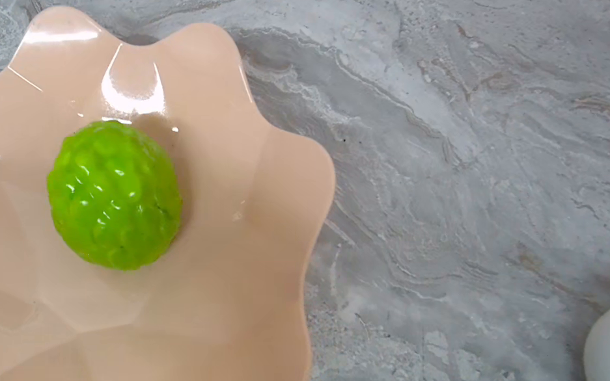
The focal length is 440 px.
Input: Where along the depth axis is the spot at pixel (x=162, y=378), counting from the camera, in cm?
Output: 20.3 centimeters or so.
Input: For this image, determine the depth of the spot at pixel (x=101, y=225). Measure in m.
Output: 0.192 meters, roughly.
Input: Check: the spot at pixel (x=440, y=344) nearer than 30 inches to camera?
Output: yes
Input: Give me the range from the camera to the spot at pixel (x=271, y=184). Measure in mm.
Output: Around 237 millimeters.
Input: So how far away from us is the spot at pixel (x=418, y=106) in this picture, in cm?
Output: Roughly 33.3 centimeters.
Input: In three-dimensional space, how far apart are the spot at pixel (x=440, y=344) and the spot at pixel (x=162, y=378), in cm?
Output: About 15.3 centimeters.
